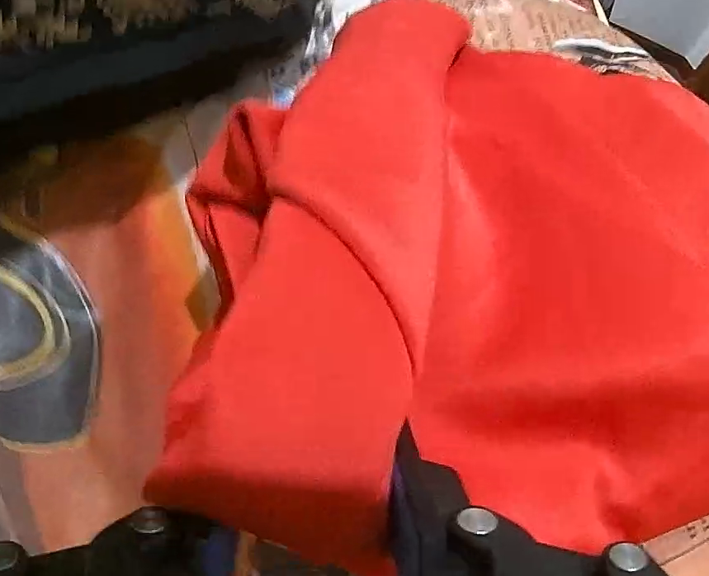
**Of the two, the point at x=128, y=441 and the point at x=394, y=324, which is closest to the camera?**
The point at x=394, y=324 is closer.

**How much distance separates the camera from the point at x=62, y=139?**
Close to 25.8 cm.

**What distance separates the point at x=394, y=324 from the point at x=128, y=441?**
That's roughly 15.3 cm.

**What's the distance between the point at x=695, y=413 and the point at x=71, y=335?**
26.3 cm

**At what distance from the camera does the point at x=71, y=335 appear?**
About 22.2 cm from the camera.

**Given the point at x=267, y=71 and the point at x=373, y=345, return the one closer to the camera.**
the point at x=373, y=345

